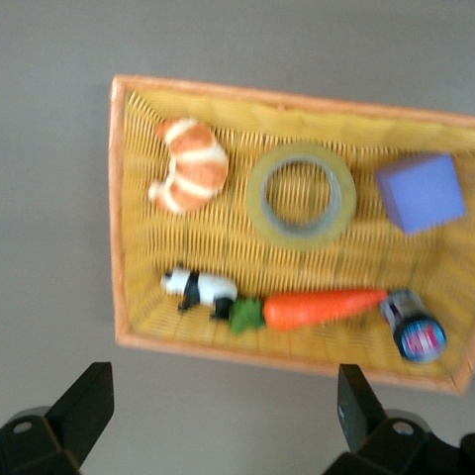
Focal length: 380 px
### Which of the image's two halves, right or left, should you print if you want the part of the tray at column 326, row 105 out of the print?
left

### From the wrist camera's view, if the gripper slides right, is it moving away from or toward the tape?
toward

